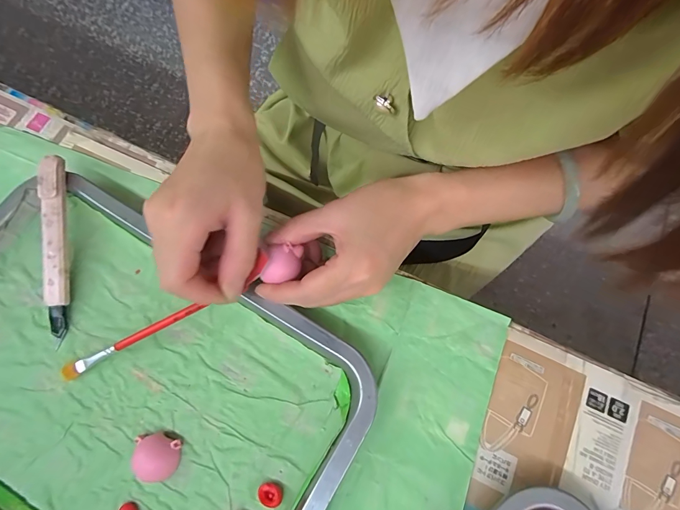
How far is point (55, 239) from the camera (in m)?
0.257
